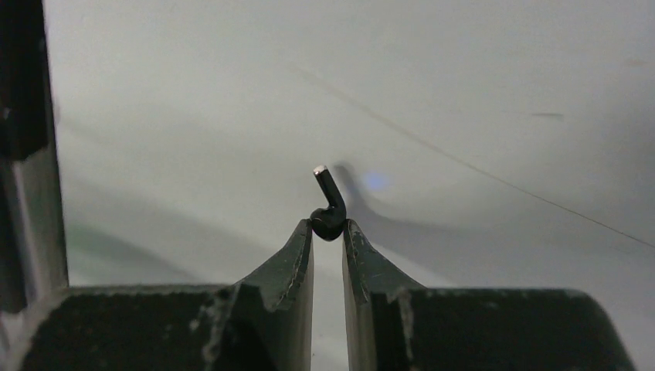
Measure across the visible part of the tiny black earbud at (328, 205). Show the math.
Real size ~ 2.6 cm
Endpoints: (326, 239), (331, 176)
Size in the image = sqrt((331 - 326)**2 + (239 - 176)**2) = 63 px
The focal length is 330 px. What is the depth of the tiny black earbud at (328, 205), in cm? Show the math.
Distance from the camera = focal length * real size / size in the image = 330 * 2.6 / 63 = 13.6 cm
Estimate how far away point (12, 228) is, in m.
0.209
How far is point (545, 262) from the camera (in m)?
0.156
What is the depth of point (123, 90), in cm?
14.1
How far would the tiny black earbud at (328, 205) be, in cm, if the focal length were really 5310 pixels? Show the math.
Distance from the camera = focal length * real size / size in the image = 5310 * 2.6 / 63 = 219.1 cm
